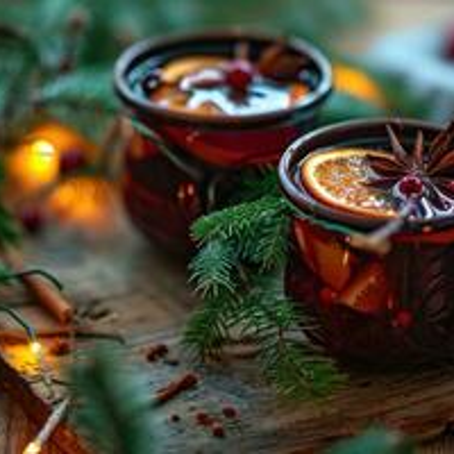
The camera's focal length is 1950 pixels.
(1) Depth estimate for the dark red mug at (414, 262), please.
[A] 357.7 centimeters [B] 167.4 centimeters [C] 78.3 centimeters
Solution: [C] 78.3 centimeters
(2) Depth estimate for the green fir sprig at (255, 296), please.
[A] 225.6 centimeters [B] 82.5 centimeters [C] 136.5 centimeters [D] 49.9 centimeters
Solution: [B] 82.5 centimeters
(3) Depth estimate for point (425, 71), please.
[A] 51.5 centimeters [B] 105.7 centimeters [C] 25.1 centimeters
Solution: [B] 105.7 centimeters
(4) Depth estimate for the orange slice at (346, 182), please.
[A] 37.0 centimeters [B] 174.2 centimeters [C] 80.3 centimeters
Solution: [C] 80.3 centimeters
(5) Depth estimate for point (130, 289), please.
[A] 53.7 centimeters [B] 92.4 centimeters
Solution: [B] 92.4 centimeters
(6) Depth estimate for point (398, 368), please.
[A] 379.2 centimeters [B] 83.7 centimeters [C] 229.2 centimeters [D] 138.5 centimeters
Solution: [B] 83.7 centimeters
